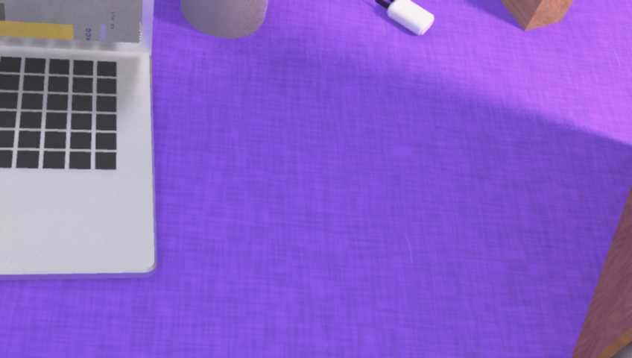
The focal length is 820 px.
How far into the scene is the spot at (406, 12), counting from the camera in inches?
around 31.7 inches

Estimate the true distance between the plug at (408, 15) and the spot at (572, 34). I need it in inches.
around 7.5 inches

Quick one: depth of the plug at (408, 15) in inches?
around 31.6 inches

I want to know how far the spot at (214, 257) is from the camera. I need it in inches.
around 24.5 inches

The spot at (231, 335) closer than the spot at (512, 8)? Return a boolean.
true

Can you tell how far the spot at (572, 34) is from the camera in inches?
around 34.1 inches

